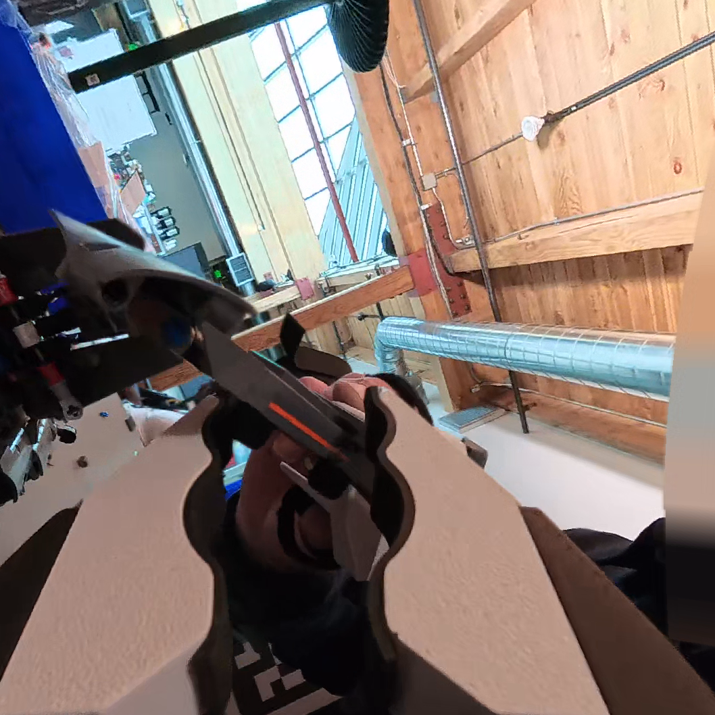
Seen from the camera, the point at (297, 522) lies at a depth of 24.7 cm.
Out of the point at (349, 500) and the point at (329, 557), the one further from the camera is the point at (329, 557).
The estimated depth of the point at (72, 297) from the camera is 18.3 cm.
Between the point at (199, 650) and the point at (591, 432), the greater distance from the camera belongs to the point at (591, 432).
